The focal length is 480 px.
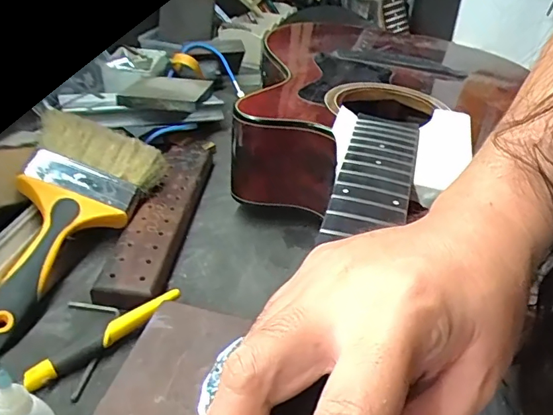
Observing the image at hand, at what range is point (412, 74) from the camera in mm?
572

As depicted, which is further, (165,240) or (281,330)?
(165,240)

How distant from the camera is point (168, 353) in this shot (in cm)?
33.8

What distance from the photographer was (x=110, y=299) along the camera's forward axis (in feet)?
1.313

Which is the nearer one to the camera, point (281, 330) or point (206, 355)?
point (281, 330)

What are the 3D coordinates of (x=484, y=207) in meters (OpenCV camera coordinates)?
(0.103, 0.000, 0.235)

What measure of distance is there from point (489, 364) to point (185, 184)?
1.318ft

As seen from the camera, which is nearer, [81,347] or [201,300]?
[81,347]

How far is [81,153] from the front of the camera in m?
0.478

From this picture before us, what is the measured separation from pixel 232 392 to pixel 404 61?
53.9 cm

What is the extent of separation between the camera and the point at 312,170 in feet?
1.498

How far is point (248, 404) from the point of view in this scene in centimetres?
16.8

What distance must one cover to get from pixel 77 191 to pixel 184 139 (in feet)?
0.694

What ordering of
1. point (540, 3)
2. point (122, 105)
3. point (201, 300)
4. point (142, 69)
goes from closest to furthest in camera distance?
point (201, 300)
point (122, 105)
point (142, 69)
point (540, 3)

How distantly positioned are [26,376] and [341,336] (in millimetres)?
265

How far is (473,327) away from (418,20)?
1.038 metres

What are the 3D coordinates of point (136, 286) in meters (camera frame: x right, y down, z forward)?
(-0.114, 0.064, 0.403)

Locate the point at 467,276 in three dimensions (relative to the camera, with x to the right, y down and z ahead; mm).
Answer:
(74, 27, 184)

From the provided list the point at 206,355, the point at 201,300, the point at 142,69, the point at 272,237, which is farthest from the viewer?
the point at 142,69

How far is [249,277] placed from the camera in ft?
1.435

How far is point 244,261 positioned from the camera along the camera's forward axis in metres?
0.456

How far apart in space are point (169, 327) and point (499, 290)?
24.4 cm

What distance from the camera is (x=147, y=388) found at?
0.318 meters
